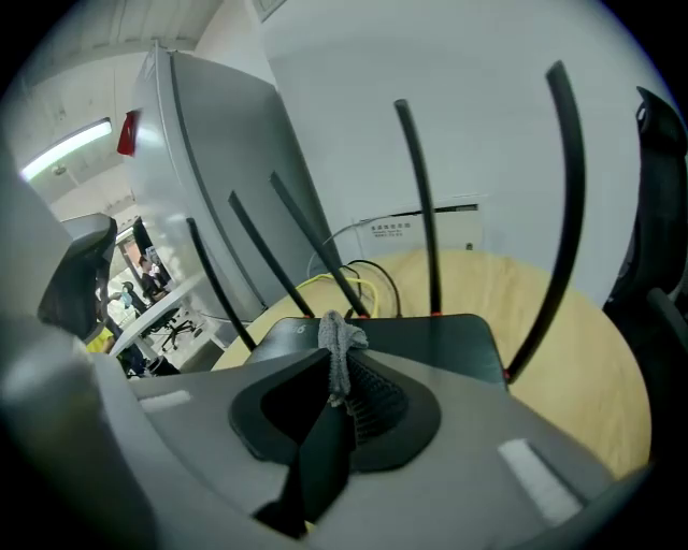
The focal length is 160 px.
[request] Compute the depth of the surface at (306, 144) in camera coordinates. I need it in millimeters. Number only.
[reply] 350
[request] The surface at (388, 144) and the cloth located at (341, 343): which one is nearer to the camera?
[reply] cloth located at (341, 343)
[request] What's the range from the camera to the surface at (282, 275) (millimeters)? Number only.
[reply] 185
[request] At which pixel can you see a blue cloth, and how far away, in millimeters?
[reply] no blue cloth in view
